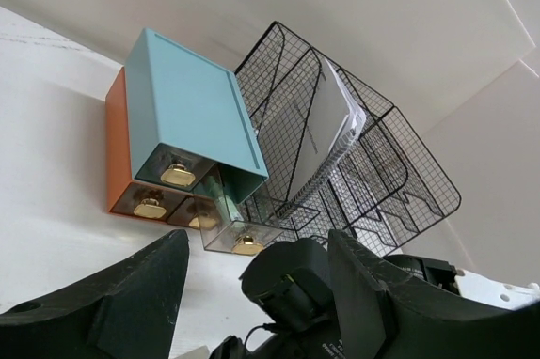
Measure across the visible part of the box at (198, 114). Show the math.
Real span ≈ 17.2 cm
Opposite edges: (129, 119), (246, 112)
Span in the image = √((246 − 129)² + (119 − 112)²) = 117 px
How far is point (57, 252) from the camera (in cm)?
40.4
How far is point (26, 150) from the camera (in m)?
0.452
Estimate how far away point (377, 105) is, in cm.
92.1
